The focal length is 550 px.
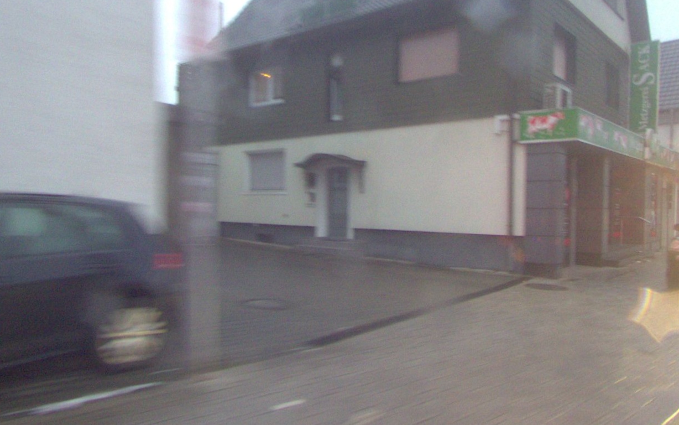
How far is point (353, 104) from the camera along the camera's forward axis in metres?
15.3

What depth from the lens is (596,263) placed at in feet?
49.7

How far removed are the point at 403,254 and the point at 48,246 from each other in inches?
429

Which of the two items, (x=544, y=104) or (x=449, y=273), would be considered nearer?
(x=449, y=273)

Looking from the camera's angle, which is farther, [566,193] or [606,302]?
[566,193]

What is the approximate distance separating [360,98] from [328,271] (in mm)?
5507

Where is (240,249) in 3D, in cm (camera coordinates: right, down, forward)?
(-281, 101, 1531)

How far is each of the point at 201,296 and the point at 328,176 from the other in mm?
9230

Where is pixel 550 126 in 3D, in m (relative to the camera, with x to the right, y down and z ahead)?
(4.61, -1.82, 12.59)

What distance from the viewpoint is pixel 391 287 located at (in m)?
9.63

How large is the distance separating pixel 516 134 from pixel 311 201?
614 cm

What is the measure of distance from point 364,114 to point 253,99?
15.9 feet

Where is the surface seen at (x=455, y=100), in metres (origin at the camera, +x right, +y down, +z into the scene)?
(2.71, -2.55, 13.38)

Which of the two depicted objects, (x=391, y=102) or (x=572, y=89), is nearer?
(x=572, y=89)

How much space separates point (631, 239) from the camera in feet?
63.4

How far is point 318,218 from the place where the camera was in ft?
53.0

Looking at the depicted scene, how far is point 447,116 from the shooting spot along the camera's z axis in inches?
535

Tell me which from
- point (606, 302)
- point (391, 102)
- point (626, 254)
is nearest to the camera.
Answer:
point (606, 302)

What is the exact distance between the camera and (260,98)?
18.2 m

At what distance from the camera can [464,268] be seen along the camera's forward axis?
42.3 ft

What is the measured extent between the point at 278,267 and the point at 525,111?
6287mm

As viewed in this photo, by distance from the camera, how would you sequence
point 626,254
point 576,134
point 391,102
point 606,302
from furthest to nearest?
point 626,254 → point 391,102 → point 576,134 → point 606,302

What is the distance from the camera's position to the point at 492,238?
12999 mm
